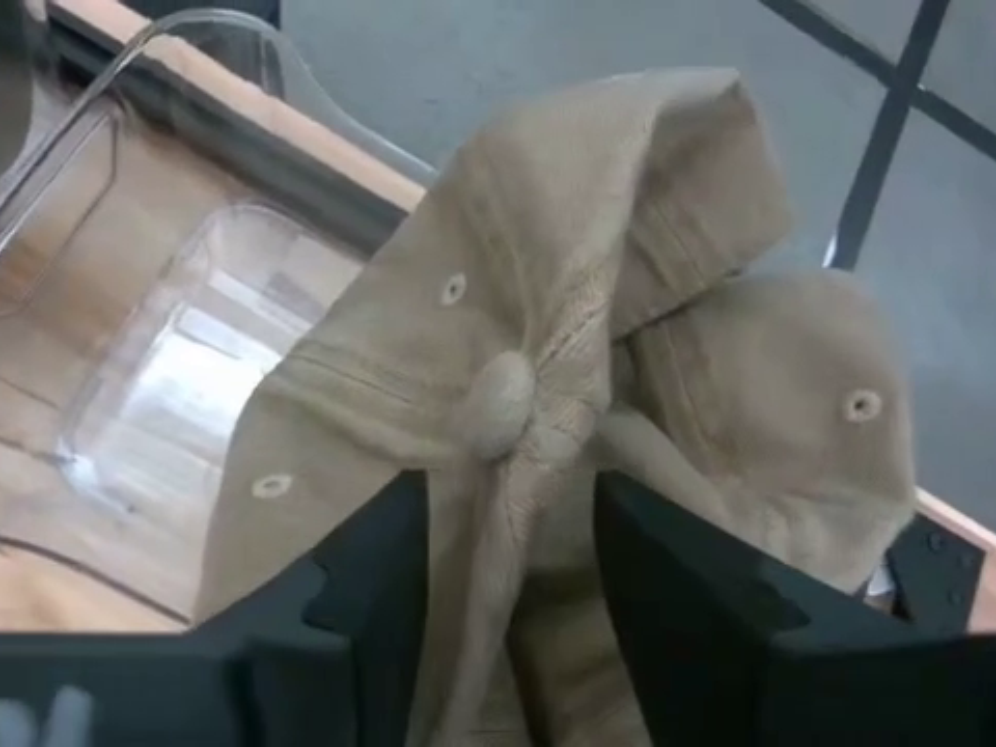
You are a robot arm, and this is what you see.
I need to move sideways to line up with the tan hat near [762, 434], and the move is 6.2 centimeters right.
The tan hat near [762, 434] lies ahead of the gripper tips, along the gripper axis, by 4.6 centimeters.
